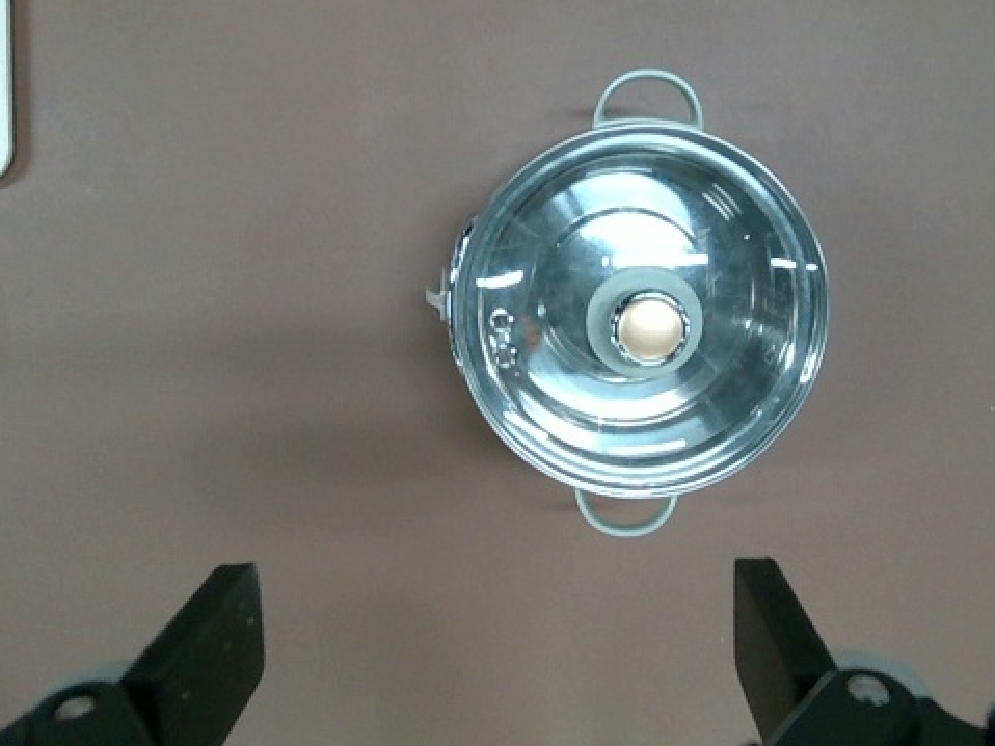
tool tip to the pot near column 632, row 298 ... 0.327 m
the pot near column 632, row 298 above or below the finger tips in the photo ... above
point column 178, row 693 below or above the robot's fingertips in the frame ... below
